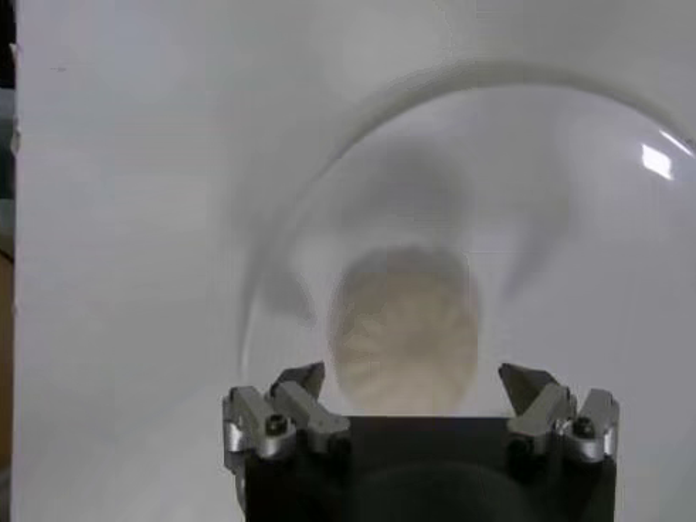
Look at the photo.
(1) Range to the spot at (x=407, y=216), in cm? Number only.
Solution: 27.4
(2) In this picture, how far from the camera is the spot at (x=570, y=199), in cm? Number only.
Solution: 27.6
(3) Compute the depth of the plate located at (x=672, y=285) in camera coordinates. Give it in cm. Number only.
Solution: 27.7
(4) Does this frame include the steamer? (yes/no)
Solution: no
